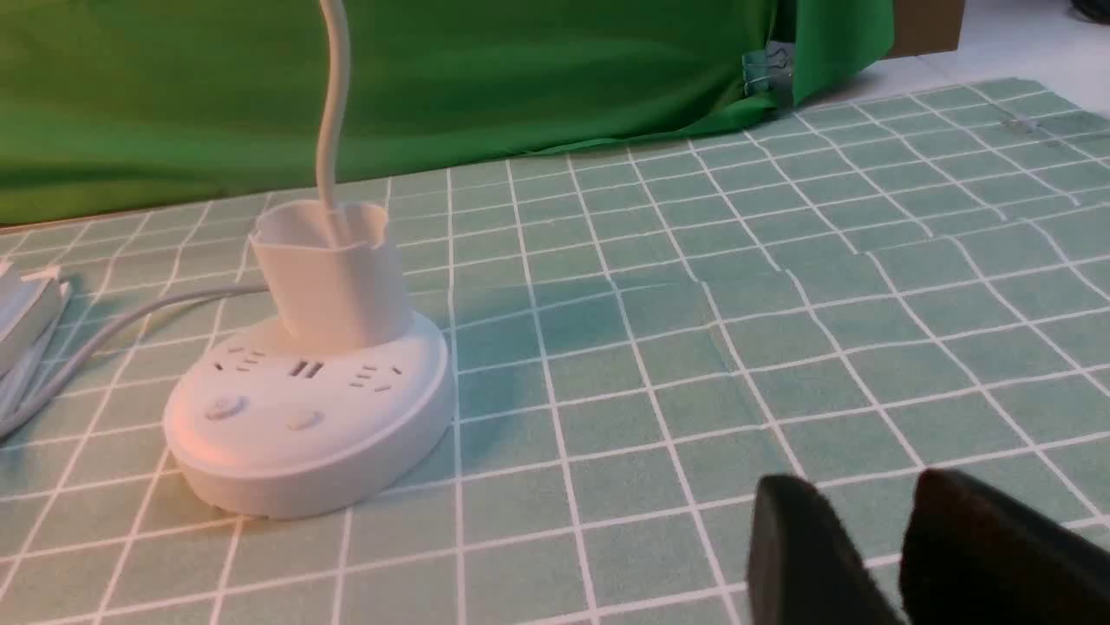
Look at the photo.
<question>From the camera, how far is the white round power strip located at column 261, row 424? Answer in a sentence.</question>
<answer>In camera coordinates, the white round power strip located at column 261, row 424 has a depth of 13.7 inches.</answer>
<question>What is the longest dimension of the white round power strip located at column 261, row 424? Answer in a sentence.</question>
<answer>The true length of the white round power strip located at column 261, row 424, not its pixel size, is 5.2 inches.</answer>
